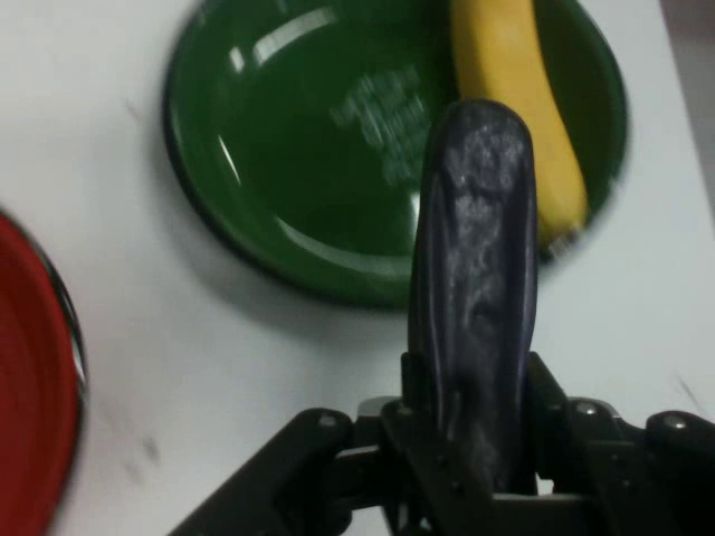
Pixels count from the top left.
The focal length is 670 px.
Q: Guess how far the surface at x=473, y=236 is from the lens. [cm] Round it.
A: Approx. 17 cm
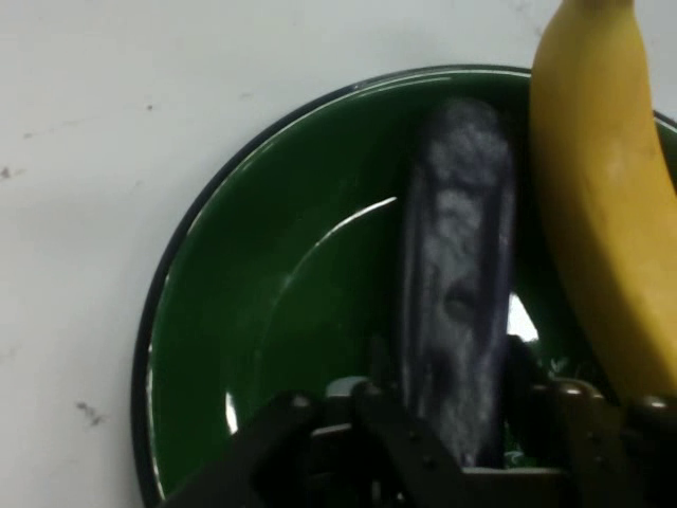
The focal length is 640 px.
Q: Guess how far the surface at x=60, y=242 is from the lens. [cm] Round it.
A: Approx. 22 cm
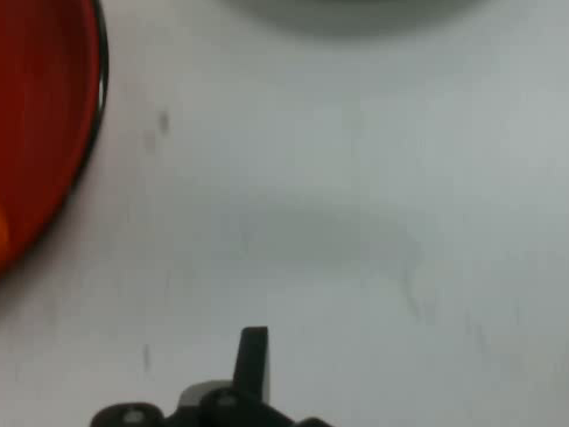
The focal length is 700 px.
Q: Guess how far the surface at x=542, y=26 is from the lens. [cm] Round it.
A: Approx. 35 cm
